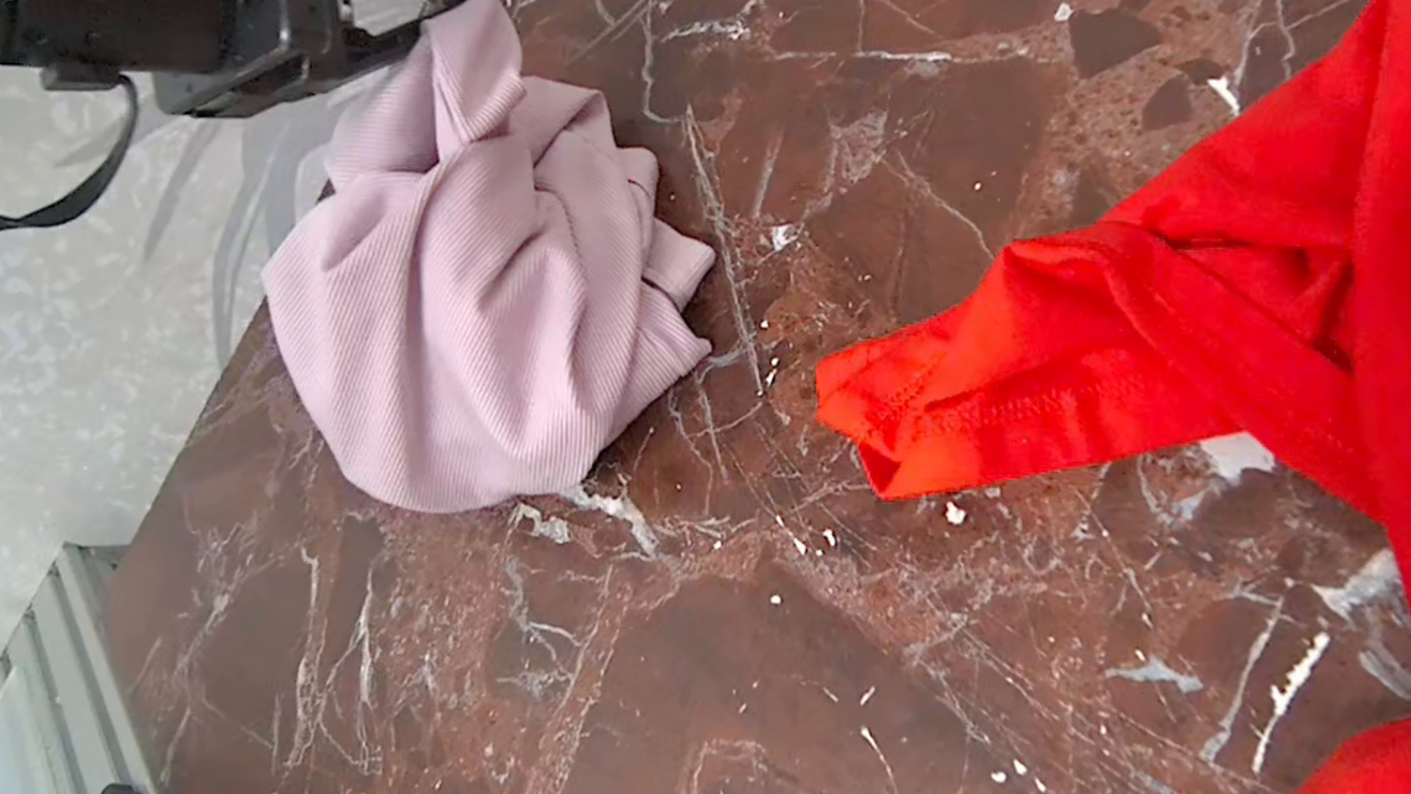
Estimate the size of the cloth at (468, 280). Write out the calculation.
Real size ≈ 14.8 cm
Opposite edges: (340, 129), (607, 443)
Apparent size = sqrt((607 - 340)^2 + (443 - 129)^2) = 412 px
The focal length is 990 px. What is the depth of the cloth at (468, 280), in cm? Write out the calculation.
Depth = focal length * real size / apparent size = 990 * 14.8 / 412 = 35.6 cm
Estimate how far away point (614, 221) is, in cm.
37.6
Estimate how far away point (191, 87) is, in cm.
31.4
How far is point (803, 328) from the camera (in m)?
0.346
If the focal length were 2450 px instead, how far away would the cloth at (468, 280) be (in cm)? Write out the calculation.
Depth = focal length * real size / apparent size = 2450 * 14.8 / 412 = 88.0 cm
